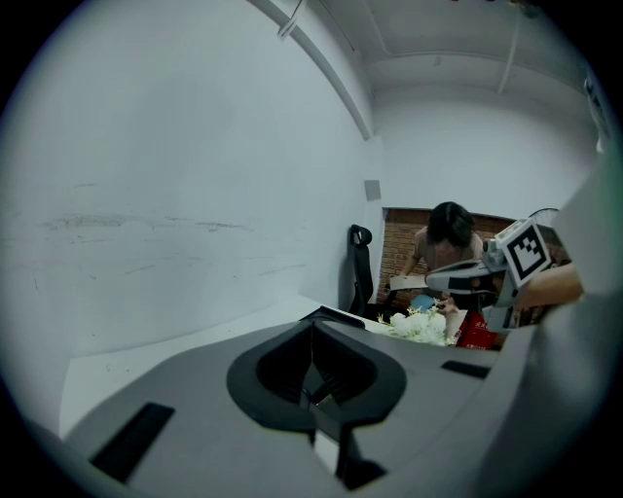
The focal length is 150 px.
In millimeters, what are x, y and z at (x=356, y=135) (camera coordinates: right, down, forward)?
(417, -1050, 1132)

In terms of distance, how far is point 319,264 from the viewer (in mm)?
822

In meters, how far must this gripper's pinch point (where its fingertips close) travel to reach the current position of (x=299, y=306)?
0.50

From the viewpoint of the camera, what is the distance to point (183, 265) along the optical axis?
11.51 inches

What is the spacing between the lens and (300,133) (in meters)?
0.56

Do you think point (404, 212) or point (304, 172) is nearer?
point (304, 172)

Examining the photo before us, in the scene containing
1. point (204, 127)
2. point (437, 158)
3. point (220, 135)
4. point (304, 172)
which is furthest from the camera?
point (437, 158)

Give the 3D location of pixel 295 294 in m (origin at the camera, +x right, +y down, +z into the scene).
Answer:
(-0.075, 0.212, 0.666)

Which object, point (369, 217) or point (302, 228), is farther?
point (369, 217)

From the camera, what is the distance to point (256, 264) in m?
0.48

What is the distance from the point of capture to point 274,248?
1.747 ft

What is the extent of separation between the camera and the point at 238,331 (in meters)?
0.37

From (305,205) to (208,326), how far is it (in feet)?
1.93

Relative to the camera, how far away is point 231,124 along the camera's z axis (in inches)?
12.70

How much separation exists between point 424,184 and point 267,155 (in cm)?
154.0

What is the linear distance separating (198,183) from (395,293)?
1597 millimetres

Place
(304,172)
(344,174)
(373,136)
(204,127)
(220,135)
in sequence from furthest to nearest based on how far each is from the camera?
1. (373,136)
2. (344,174)
3. (304,172)
4. (220,135)
5. (204,127)

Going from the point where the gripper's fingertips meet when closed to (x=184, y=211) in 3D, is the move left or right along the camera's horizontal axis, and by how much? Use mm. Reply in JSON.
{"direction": "left", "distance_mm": 311}

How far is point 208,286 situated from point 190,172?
0.982 ft

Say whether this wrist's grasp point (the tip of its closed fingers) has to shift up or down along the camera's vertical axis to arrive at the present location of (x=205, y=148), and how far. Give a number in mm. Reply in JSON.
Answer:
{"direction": "up", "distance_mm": 315}

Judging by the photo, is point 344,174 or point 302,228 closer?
point 302,228

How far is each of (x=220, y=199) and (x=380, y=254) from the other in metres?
1.63

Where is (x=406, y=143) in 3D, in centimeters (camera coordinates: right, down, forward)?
(104.5, -116.6, 124.9)

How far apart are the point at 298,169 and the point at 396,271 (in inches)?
60.16

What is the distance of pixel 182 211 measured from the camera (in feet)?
0.91

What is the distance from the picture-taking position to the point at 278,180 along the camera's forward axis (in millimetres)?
511

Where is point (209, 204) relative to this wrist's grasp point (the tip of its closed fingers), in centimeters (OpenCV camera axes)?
(-27.3, -16.9, 22.1)
